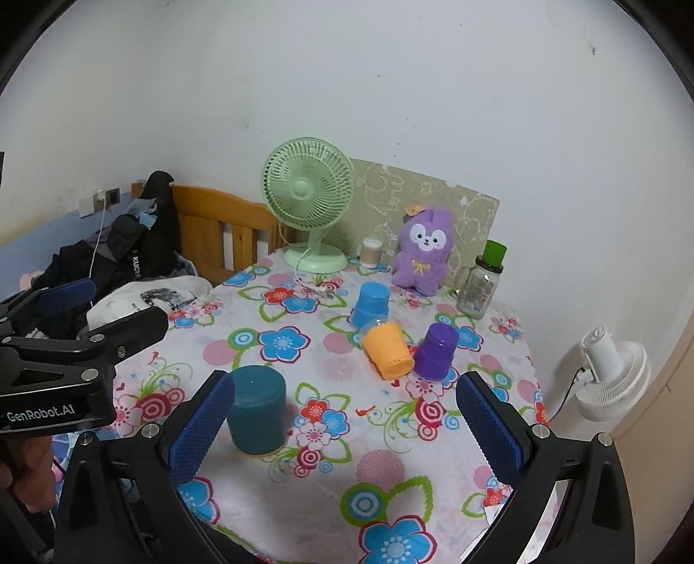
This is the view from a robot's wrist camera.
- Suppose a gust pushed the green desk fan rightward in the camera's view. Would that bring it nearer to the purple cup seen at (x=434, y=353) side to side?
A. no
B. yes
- B
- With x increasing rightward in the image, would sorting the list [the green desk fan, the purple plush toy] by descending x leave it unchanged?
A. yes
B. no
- B
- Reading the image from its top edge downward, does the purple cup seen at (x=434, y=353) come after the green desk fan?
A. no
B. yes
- B
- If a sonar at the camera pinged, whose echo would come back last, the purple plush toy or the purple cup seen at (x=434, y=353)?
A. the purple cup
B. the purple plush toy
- B
